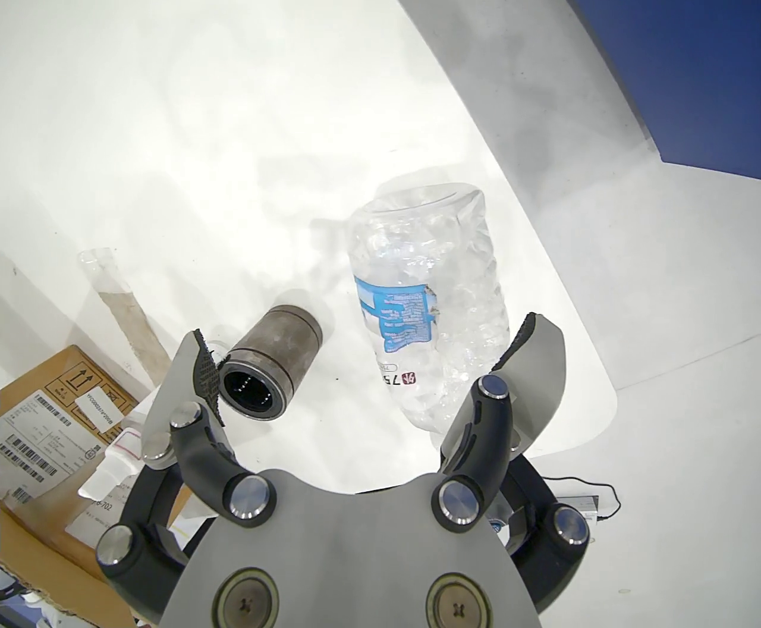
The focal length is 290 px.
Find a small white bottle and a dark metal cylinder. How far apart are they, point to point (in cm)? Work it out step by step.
Small white bottle: at (103, 469), depth ≈ 17.0 cm
Dark metal cylinder: at (274, 362), depth ≈ 17.8 cm
Difference in the image plane ≈ 12.0 cm
Depth difference = 17.8 - 17.0 = 0.8 cm
Straight-line distance = √(difference in the image plane² + depth difference²) = √(12.0² + 0.8²) = 12.0 cm
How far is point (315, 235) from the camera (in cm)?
18.8
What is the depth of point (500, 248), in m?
0.162
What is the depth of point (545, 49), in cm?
55.8
